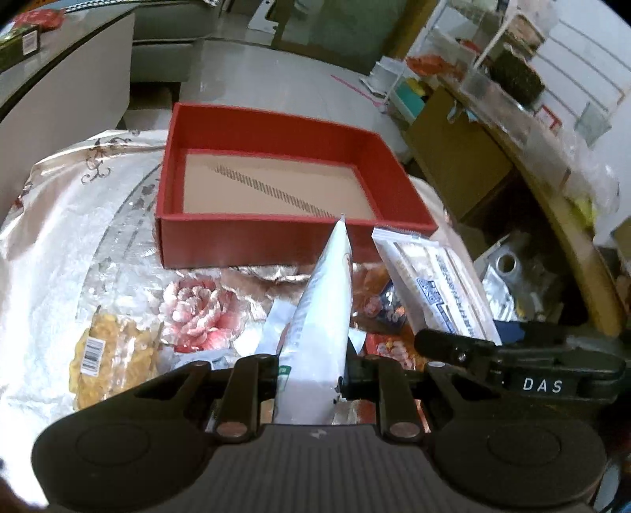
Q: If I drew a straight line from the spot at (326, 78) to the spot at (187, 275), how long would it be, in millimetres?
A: Straight line: 1503 millimetres.
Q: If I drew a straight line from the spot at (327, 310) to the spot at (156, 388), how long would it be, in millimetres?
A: Straight line: 71 millimetres.
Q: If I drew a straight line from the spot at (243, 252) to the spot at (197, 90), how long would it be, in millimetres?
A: Straight line: 981 millimetres.
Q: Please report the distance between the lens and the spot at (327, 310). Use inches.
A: Depth: 4.7 inches.
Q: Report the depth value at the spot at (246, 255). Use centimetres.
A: 25.6 centimetres from the camera.
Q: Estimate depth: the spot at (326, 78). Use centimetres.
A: Looks like 131.5 centimetres.
